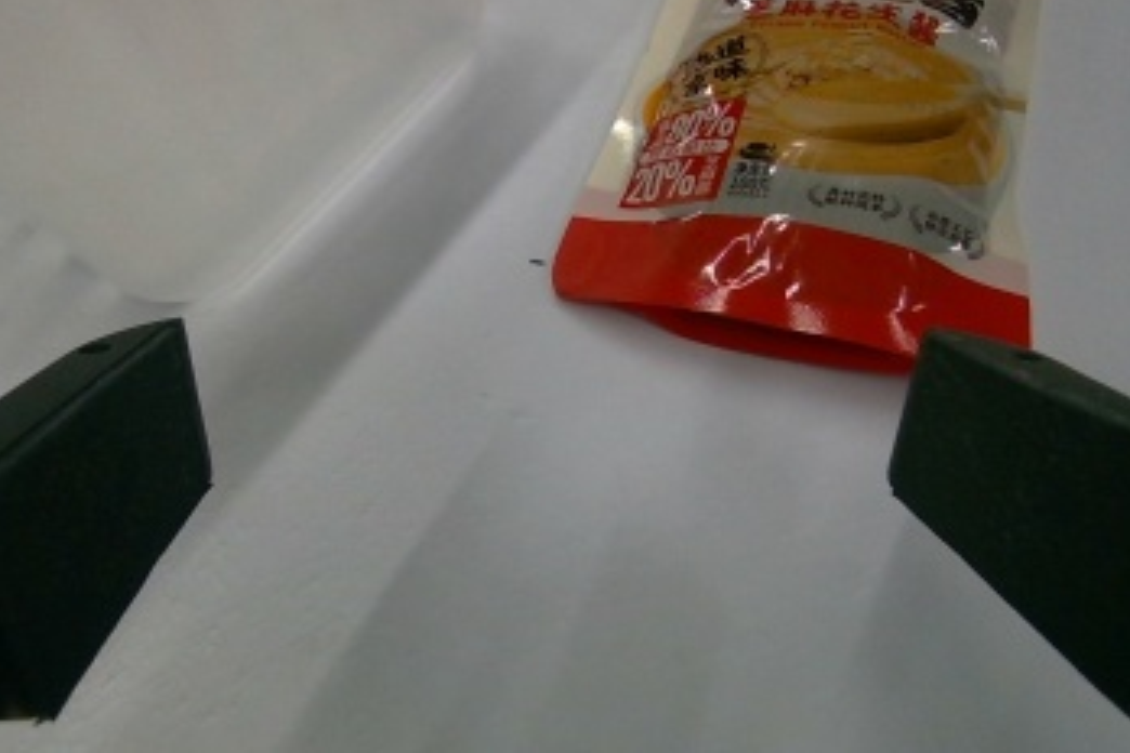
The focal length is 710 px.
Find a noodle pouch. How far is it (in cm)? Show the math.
Position in the image: (800, 170)
Endpoints: (593, 169), (1012, 174)
Apparent size = sqrt((1012 - 593)^2 + (174 - 169)^2) = 419 px
Physical size ≈ 9.1 cm
Depth = focal length * physical size / apparent size = 710 * 9.1 / 419 = 15.4 cm
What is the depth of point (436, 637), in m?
0.128
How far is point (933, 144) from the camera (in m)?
0.145
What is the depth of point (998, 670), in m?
0.112
